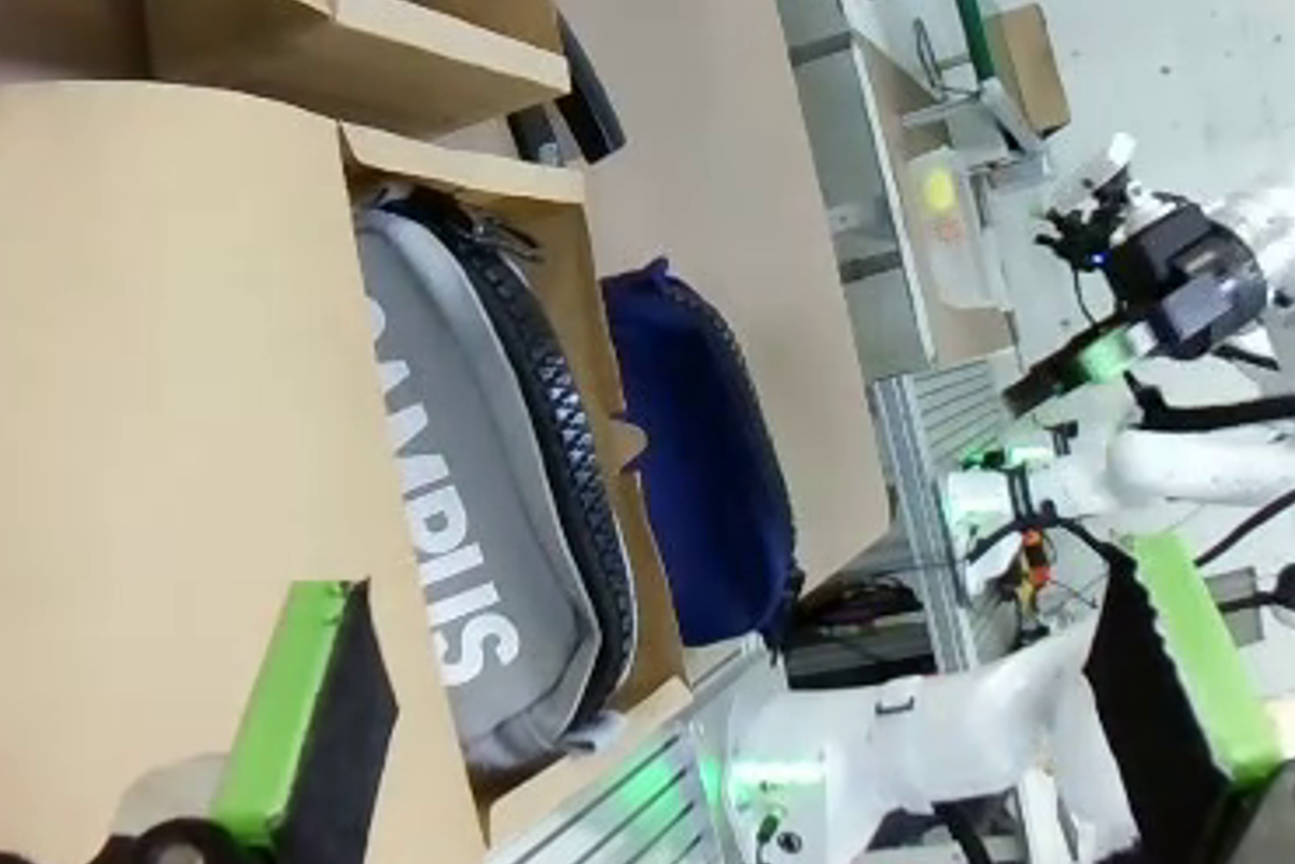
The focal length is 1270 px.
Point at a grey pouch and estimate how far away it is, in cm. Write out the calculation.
Pixel: (481, 393)
Edges: (447, 202), (561, 746)
Size in the image = sqrt((561 - 447)**2 + (746 - 202)**2) = 556 px
True size ~ 20.3 cm
Depth = focal length * true size / size in the image = 1270 * 20.3 / 556 = 46.4 cm
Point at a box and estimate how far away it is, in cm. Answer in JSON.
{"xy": [75, 400], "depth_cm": 28.2}
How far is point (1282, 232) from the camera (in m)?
0.78
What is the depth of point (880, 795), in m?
1.00
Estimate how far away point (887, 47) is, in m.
2.25
